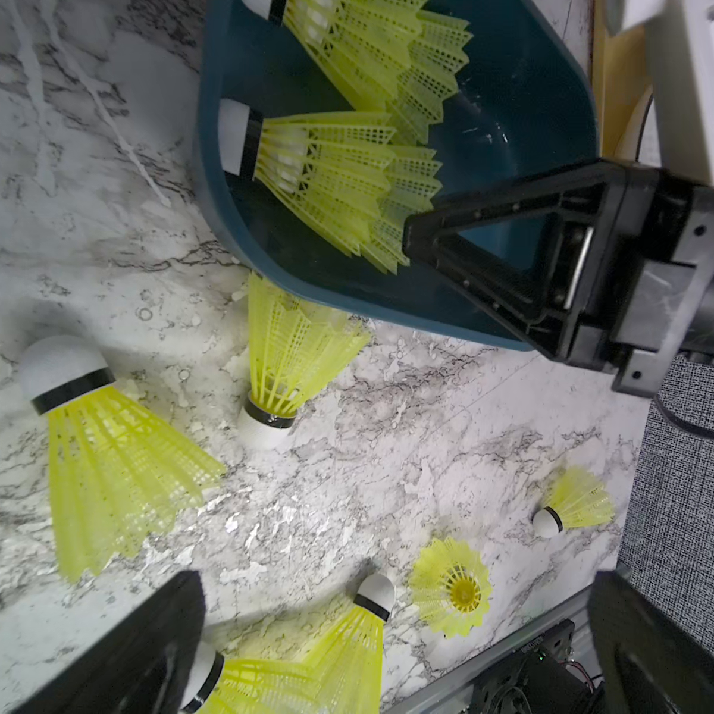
the pinched shuttlecock near x=450, y=588 distance to camera ... 324 mm.
gripper opening for the pinched shuttlecock near x=450, y=588 ... 66 mm.
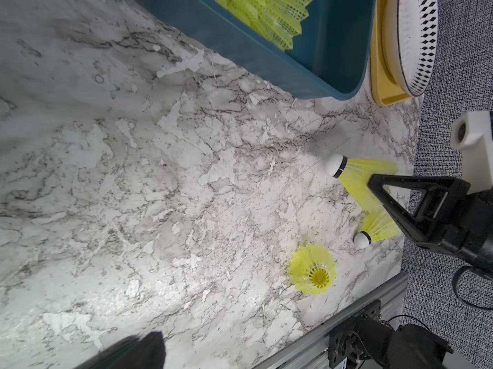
the neon yellow shuttlecock near x=313, y=265 distance to camera ... 324 mm.
gripper opening for the neon yellow shuttlecock near x=313, y=265 ... 71 mm.
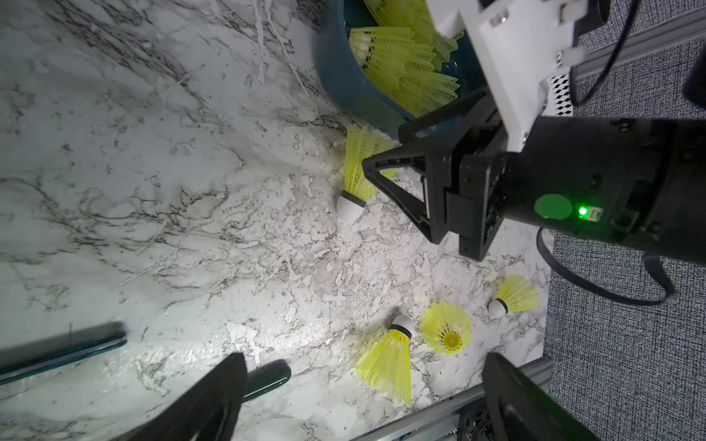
the stray shuttlecock near x=349, y=208 distance to camera ... 228 mm.
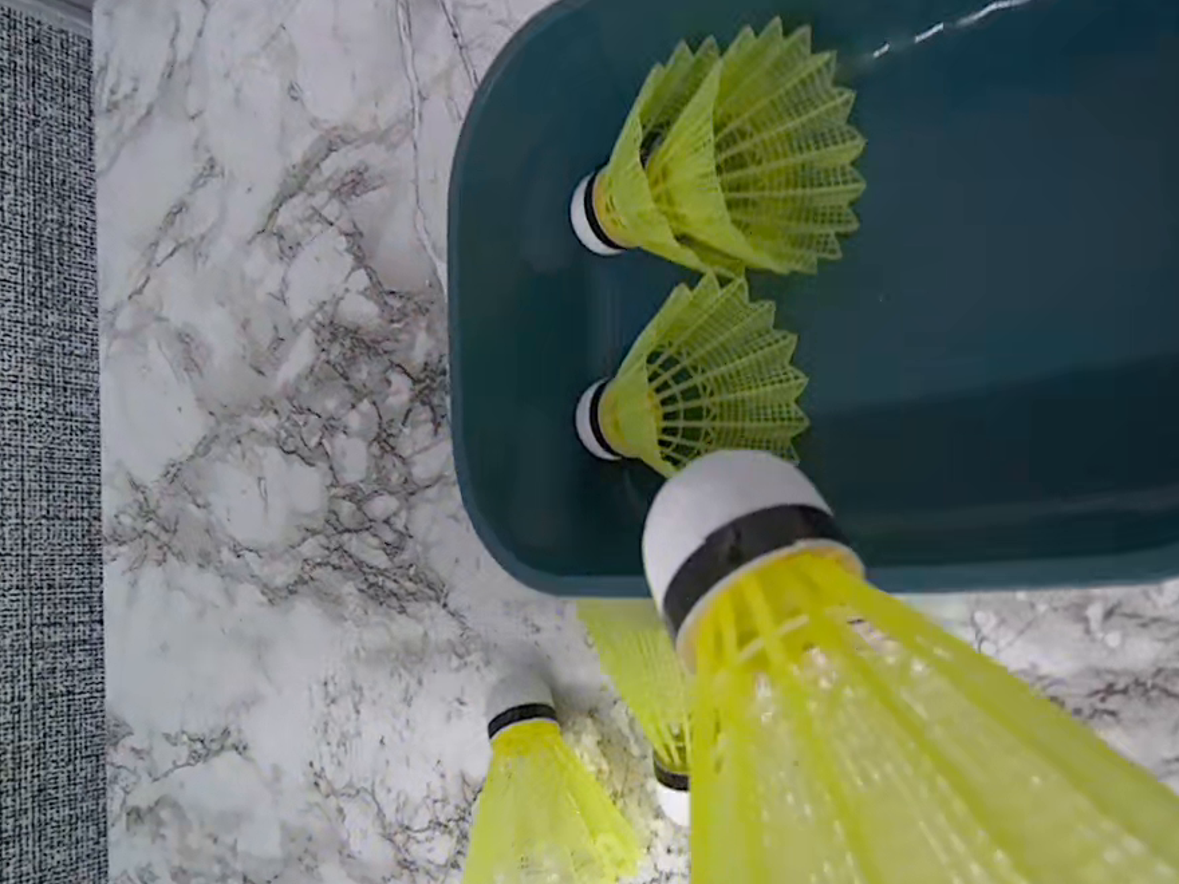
the neon yellow shuttlecock near x=555, y=844 distance to camera ... 299 mm.
